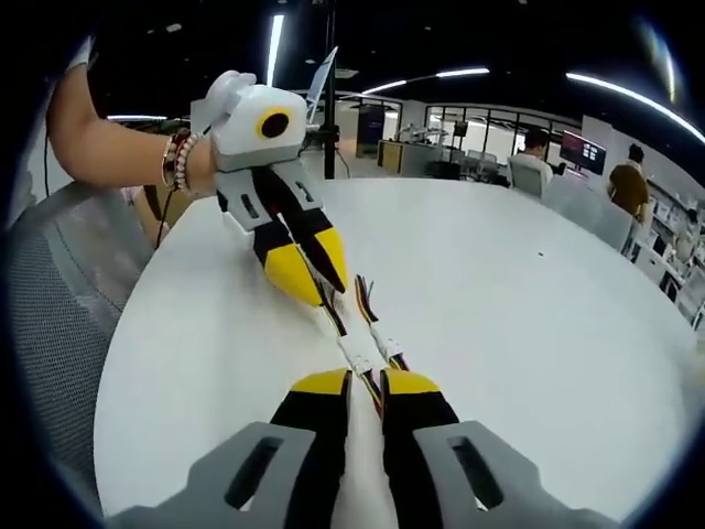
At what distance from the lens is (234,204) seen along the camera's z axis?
5.98 inches

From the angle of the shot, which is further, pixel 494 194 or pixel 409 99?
pixel 409 99

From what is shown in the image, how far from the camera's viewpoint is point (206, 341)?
0.149 m

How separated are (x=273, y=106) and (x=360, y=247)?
7.61 inches

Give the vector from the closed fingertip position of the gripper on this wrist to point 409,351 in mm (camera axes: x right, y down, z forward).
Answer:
(25, 4, 32)

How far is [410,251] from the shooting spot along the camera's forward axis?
0.286m

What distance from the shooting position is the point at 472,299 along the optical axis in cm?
21.2

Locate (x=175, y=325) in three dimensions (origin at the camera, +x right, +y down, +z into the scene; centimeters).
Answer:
(-16.4, 5.0, 15.5)

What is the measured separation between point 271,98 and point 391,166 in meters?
4.938

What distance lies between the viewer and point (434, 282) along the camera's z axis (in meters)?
0.233

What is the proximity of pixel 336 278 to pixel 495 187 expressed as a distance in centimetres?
95.1

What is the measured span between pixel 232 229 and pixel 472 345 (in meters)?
0.350

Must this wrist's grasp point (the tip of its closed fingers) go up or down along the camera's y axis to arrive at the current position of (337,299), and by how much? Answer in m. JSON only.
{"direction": "up", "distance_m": 0.029}

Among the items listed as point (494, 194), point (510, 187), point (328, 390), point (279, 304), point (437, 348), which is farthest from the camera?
point (510, 187)

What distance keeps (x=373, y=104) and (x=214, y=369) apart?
6498 mm

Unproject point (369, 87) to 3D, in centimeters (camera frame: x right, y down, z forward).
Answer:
(24.8, -460.2, 456.2)

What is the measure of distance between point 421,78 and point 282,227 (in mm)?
5859

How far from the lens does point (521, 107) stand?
342.3 centimetres

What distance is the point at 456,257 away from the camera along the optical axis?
0.282 meters

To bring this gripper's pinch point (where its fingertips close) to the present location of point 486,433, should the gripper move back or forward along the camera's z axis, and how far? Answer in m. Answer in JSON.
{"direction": "back", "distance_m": 0.080}

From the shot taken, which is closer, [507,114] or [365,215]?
[365,215]

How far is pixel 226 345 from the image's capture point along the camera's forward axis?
0.150m

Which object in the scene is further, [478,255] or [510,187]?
[510,187]

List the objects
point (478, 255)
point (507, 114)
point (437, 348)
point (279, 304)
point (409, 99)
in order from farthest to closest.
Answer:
point (409, 99)
point (507, 114)
point (478, 255)
point (279, 304)
point (437, 348)

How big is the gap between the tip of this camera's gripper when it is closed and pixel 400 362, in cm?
2.2

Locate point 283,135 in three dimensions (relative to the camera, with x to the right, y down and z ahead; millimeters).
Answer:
(-60, -107, 156)

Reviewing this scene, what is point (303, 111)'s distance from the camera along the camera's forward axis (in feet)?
0.497
